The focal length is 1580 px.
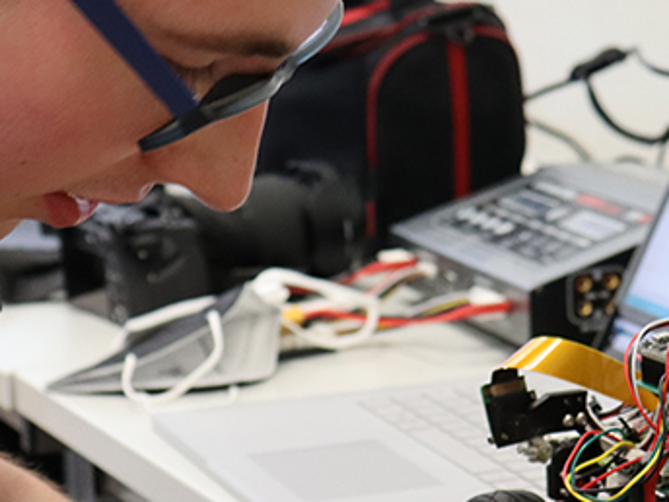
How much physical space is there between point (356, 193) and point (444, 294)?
0.15m

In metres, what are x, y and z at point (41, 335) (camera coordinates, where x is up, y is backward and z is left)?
(-0.08, -1.57, 0.29)

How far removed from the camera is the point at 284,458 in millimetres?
1179

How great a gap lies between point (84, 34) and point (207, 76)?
65 millimetres

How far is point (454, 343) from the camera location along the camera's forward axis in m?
1.51

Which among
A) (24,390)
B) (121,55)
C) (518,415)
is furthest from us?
(24,390)

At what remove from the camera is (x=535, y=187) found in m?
1.65

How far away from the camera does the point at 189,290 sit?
1.59m

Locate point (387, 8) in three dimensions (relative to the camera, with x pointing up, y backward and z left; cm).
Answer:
(27, -178, -6)

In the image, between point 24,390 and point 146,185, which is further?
point 24,390

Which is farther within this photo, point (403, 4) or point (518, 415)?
point (403, 4)

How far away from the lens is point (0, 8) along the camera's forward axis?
0.68m

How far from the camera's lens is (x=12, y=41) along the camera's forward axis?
68 centimetres

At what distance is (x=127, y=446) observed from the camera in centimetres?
125

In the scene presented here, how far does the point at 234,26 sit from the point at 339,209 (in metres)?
0.99

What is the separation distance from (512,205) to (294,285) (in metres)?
0.24

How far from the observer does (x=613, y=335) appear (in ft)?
4.57

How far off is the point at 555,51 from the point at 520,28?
121mm

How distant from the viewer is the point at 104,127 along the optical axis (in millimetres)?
719

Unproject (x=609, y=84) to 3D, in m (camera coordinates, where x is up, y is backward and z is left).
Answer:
(0.26, -2.51, -0.44)

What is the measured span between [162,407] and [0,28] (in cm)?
69

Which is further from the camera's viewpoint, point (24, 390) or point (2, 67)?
point (24, 390)

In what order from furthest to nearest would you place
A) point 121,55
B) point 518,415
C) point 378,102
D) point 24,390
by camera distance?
1. point 378,102
2. point 24,390
3. point 518,415
4. point 121,55
